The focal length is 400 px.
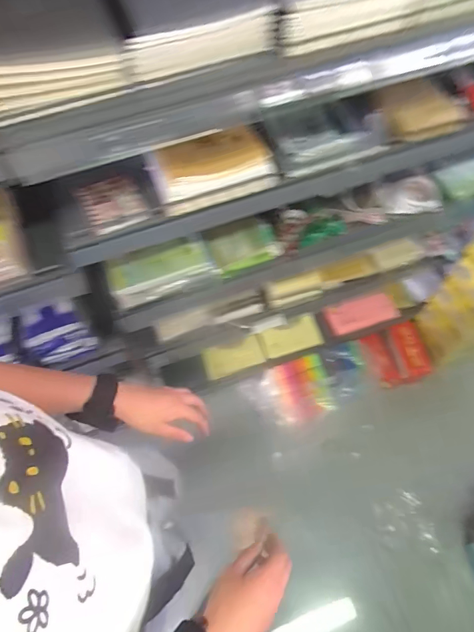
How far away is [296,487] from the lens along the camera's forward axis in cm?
130.9

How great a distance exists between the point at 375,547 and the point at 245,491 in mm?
425

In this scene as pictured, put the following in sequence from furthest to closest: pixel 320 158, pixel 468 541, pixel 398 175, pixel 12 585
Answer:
pixel 468 541, pixel 398 175, pixel 320 158, pixel 12 585

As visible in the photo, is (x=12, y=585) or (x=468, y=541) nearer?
(x=12, y=585)

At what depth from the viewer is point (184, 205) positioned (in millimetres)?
661

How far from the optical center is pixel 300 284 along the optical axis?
43.46 inches

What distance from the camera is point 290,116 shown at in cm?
70.8

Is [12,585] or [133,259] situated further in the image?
[133,259]

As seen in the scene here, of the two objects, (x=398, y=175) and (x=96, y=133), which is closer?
(x=96, y=133)

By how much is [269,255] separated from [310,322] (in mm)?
526

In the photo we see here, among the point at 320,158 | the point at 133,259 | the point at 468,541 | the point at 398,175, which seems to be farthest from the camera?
the point at 468,541

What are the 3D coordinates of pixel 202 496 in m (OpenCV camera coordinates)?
(-0.098, 0.518, 1.150)

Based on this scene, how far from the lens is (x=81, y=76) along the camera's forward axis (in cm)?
46.5

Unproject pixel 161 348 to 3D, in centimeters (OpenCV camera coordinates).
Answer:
(-20.5, 8.8, 108.8)

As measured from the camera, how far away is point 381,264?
45.01 inches

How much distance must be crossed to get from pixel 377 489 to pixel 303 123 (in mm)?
1119

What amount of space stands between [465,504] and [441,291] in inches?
26.19

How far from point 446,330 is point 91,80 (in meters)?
1.251

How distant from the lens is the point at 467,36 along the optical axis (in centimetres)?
57.6

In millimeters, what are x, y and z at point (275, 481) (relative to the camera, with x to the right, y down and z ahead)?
(129, 546, 1324)

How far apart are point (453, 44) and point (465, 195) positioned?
48.6cm

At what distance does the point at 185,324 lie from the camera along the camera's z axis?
109.6 centimetres

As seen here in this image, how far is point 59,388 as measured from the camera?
0.467 meters
